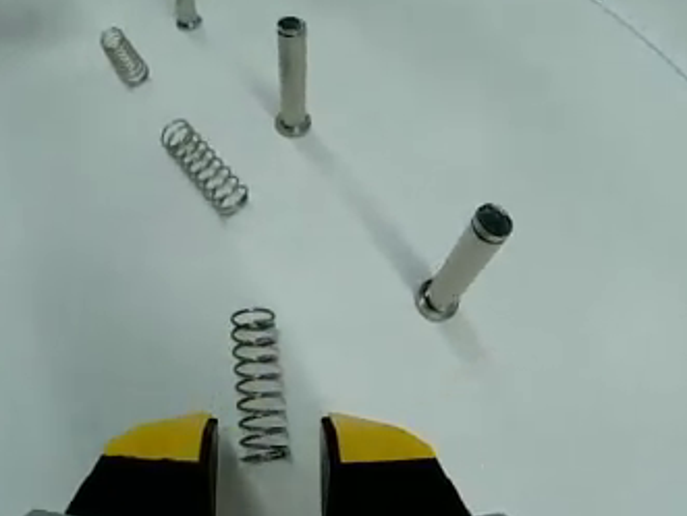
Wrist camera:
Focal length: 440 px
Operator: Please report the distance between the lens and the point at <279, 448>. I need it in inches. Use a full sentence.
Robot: The estimated depth of the point at <279, 448> from the camera is 5 in.
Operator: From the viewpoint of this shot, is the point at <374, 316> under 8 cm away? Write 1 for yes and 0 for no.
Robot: 0
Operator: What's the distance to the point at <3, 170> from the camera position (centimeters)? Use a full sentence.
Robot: The z-distance from the camera to the point at <3, 170> is 17 cm.
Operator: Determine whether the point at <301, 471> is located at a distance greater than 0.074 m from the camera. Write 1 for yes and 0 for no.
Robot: 1
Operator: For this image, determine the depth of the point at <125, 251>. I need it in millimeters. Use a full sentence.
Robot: The camera is separated from the point at <125, 251> by 161 mm.
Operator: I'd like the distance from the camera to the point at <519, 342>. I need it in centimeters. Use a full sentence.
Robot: From where the picture was taken, the point at <519, 342> is about 16 cm away.
